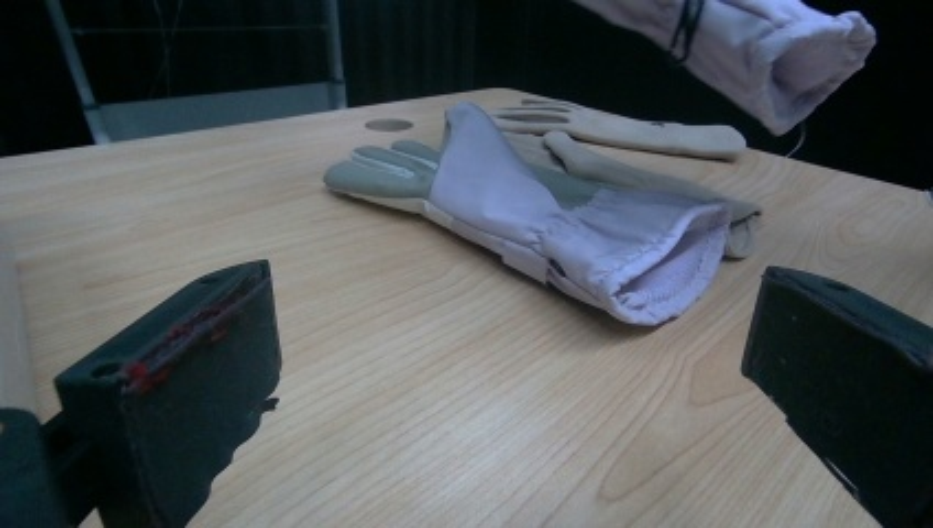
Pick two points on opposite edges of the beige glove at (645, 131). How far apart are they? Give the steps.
Physical size ≈ 24.4 cm
Opposite edges: (492, 110), (744, 146)
Apparent size = sqrt((744 - 492)^2 + (146 - 110)^2) = 255 px
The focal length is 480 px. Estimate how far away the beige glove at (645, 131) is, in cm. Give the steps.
Distance from the camera = focal length * physical size / apparent size = 480 * 24.4 / 255 = 45.9 cm
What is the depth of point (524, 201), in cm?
25.0
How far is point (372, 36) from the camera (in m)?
1.23
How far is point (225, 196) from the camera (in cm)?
32.4
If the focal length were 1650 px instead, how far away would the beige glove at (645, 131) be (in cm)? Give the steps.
Distance from the camera = focal length * physical size / apparent size = 1650 * 24.4 / 255 = 157.9 cm
